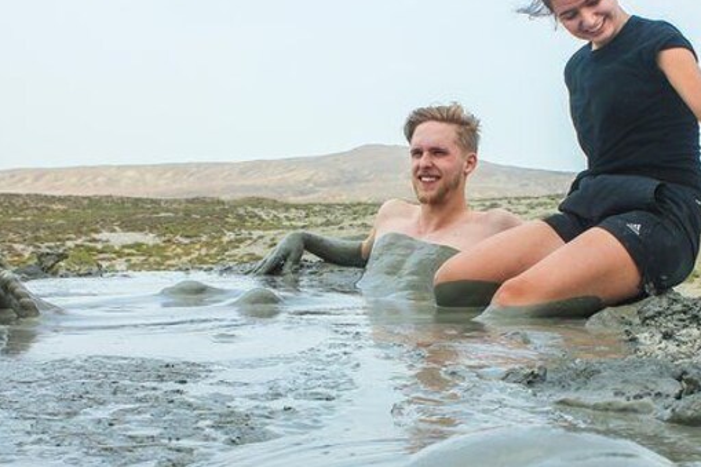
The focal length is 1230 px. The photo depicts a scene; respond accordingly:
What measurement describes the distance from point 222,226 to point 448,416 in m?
14.8

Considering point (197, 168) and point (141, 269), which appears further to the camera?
point (197, 168)

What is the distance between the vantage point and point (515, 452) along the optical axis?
2.12 meters

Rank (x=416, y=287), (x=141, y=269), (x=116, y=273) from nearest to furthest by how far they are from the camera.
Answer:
(x=416, y=287) → (x=116, y=273) → (x=141, y=269)

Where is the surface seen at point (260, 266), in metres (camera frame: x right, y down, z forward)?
(-0.63, 0.23, 8.77)

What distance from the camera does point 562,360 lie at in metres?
4.19

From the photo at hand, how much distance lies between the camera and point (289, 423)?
322 centimetres

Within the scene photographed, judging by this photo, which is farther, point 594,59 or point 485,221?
point 485,221

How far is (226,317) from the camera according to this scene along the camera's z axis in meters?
6.09

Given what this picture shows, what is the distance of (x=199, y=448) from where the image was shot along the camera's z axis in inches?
114

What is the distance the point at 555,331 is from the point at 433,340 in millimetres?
547

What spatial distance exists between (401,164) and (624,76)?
60459 millimetres

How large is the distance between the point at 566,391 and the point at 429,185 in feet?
11.4

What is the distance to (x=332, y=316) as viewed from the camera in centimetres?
604

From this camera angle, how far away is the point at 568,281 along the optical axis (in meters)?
5.34

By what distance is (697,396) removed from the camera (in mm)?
3113

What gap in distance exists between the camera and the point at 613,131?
5.53m

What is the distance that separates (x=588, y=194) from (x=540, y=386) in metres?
2.20

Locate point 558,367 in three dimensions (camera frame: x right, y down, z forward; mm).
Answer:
(657, 422, 3849)

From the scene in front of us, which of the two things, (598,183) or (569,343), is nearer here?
(569,343)

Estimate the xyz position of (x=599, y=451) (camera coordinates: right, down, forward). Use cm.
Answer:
(43, 38, 211)

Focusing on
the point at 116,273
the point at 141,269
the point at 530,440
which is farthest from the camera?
the point at 141,269

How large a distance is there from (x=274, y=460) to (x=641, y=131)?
3.25 m
